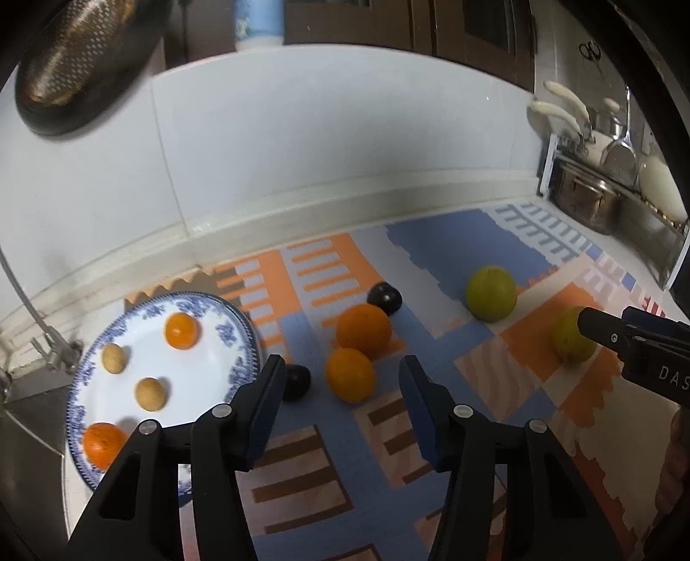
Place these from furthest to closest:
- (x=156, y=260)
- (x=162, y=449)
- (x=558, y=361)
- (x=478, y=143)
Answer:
(x=478, y=143)
(x=156, y=260)
(x=558, y=361)
(x=162, y=449)

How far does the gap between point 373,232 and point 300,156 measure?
13.2cm

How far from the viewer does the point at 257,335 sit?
0.707ft

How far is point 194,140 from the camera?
0.220 metres

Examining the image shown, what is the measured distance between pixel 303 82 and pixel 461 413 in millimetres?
324

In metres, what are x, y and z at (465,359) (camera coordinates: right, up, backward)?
(0.096, -0.052, -0.187)

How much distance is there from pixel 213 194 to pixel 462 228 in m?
0.329

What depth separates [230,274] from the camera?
0.911 feet

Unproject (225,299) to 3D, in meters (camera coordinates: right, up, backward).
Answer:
(-0.110, -0.006, -0.232)

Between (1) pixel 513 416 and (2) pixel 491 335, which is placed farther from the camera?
(2) pixel 491 335

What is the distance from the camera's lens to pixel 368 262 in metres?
0.287

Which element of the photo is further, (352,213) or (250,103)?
(352,213)

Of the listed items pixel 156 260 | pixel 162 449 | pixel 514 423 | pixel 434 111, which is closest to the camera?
pixel 162 449

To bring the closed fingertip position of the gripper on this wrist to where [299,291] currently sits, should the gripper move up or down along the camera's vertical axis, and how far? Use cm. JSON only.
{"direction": "up", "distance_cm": 3.7}

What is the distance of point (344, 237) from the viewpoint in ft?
1.050

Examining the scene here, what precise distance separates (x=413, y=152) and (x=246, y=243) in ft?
0.866

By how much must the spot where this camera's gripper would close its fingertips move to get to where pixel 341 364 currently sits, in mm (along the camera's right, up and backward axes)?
(0, -9, -29)

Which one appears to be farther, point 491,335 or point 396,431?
point 491,335

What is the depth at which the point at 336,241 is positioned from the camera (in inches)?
12.35

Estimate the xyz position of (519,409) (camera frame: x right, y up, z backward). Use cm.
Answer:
(12.9, -8.5, -14.7)

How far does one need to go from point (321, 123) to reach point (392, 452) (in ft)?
1.076

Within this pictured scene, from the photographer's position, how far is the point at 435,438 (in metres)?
0.067

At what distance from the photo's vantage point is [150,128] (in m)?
0.186

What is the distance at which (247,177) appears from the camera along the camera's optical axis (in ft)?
0.901

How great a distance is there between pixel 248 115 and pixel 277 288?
0.195 metres

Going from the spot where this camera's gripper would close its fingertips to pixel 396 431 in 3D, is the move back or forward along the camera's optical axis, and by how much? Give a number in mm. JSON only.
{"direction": "forward", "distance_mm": 19}

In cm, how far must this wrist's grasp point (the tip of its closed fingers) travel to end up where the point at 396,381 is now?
6.8
